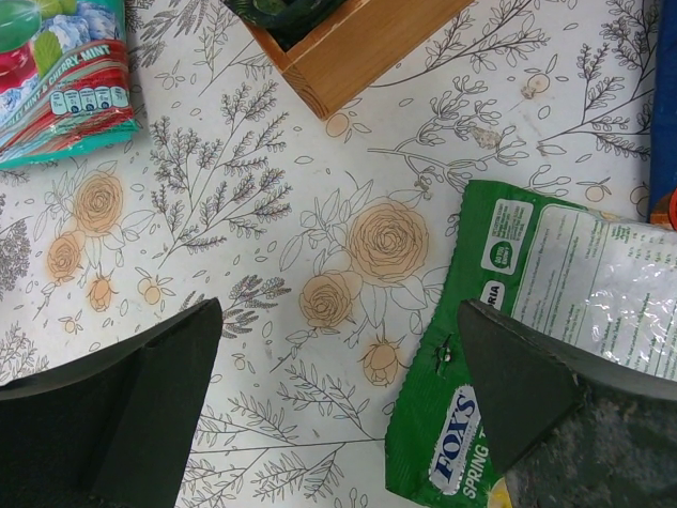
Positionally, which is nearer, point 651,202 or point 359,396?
point 651,202

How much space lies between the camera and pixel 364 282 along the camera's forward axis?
199 mm

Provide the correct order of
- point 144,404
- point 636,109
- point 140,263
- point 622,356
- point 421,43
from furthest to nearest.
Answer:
1. point 140,263
2. point 421,43
3. point 636,109
4. point 622,356
5. point 144,404

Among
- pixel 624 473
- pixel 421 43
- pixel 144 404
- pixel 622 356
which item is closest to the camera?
pixel 624 473

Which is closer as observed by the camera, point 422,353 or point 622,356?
point 622,356

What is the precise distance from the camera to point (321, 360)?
20.1 centimetres

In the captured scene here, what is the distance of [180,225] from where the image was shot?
0.236 meters

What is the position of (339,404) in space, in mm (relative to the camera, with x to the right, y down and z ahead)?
(1, 71, 196)

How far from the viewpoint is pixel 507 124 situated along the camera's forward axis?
0.187 m

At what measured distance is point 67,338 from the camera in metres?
0.253

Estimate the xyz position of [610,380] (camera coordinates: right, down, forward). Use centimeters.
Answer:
(4.9, 2.3, 7.5)

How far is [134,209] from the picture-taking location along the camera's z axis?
24.8 centimetres

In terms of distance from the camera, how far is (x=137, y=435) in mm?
89

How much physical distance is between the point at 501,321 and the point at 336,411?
108 mm

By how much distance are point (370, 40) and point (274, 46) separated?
1.66 inches

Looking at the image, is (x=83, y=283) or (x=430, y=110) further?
(x=83, y=283)

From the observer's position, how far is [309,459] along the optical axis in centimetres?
19.8

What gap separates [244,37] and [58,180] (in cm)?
15.2

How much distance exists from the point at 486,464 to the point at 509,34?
0.185 meters

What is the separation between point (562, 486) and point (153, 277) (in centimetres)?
21.9

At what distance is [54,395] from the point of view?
0.218 ft

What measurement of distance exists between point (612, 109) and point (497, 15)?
0.068 meters

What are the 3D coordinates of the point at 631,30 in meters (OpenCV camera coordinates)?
(0.124, -0.095, 0.176)
